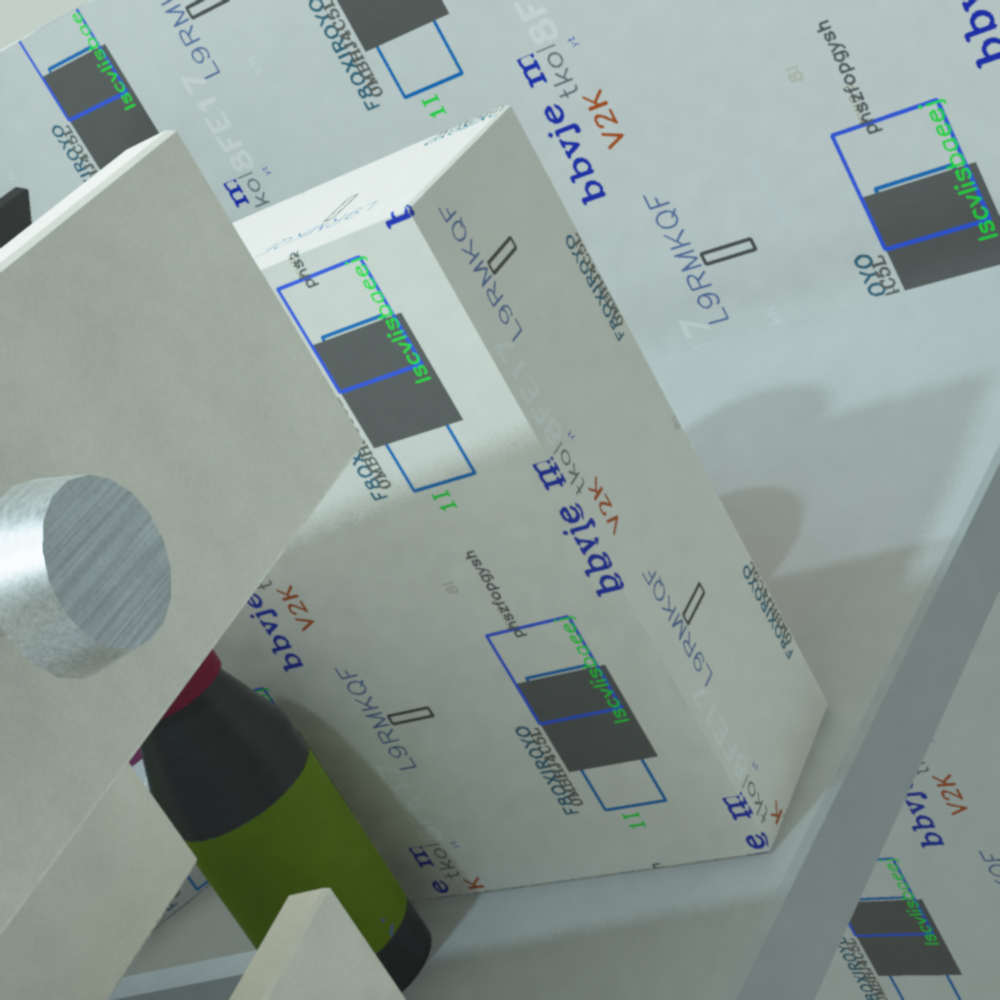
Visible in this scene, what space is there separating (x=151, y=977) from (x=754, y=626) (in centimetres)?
18.7

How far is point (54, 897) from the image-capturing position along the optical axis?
0.396 metres

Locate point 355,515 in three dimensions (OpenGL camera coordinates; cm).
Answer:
(-3.8, -0.4, -48.7)

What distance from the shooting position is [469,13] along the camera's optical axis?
0.870 m

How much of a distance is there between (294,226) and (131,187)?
159mm

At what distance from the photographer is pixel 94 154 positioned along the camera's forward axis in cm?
103.6

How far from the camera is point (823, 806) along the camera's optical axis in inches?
19.85

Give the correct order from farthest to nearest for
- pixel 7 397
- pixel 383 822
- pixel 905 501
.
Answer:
pixel 905 501, pixel 383 822, pixel 7 397

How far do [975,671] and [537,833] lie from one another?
1.598ft

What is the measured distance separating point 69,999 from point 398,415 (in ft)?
0.521

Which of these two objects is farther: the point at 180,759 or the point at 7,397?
the point at 180,759

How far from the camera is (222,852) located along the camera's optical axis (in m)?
0.504

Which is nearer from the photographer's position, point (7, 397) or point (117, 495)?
point (117, 495)

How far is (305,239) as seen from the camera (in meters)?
0.455

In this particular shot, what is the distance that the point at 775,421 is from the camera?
2.435 ft

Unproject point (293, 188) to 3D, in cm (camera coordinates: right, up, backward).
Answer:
(-10.9, 16.4, -98.2)

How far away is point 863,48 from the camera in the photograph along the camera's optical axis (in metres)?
0.789
